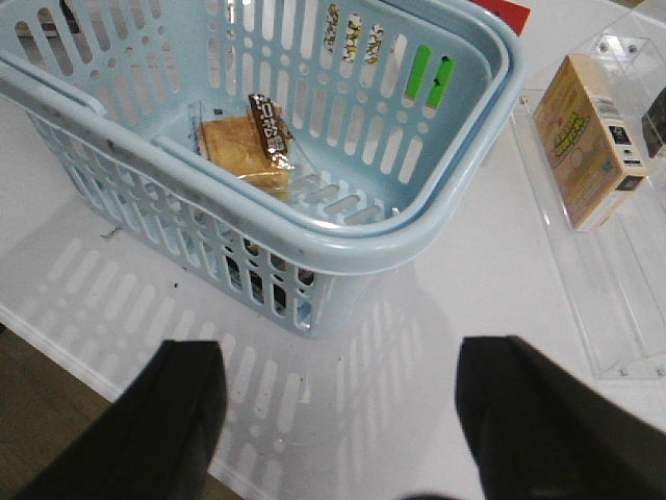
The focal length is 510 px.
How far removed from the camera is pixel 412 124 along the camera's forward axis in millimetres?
410

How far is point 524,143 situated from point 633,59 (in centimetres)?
12.2

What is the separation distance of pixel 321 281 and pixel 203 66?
11.65 inches

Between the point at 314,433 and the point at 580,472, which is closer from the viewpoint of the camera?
the point at 580,472

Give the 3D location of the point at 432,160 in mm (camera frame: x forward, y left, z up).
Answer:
(413, -83, 62)

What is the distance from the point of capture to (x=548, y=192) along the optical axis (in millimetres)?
512

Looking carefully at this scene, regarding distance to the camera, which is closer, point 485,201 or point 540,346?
point 540,346

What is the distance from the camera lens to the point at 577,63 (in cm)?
49.3

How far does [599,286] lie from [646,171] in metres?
0.106

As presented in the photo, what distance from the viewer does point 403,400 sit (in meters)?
0.381

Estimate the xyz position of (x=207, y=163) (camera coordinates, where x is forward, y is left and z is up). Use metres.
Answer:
(0.243, 0.058, 0.035)

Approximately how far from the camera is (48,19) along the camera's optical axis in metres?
0.367

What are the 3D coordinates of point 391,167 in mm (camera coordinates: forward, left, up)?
(453, -55, 62)

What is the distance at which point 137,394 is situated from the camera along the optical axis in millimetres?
92

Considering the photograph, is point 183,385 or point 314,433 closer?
point 183,385

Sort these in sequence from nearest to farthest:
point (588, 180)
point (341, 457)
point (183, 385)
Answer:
point (183, 385) → point (341, 457) → point (588, 180)

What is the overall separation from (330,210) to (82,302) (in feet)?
0.701

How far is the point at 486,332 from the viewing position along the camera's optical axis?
42.2cm

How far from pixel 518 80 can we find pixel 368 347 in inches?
8.57

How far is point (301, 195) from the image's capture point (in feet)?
1.531

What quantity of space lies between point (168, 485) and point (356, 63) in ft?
1.217

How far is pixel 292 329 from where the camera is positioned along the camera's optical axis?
1.278 ft

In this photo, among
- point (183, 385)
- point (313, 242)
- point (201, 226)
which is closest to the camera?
point (183, 385)
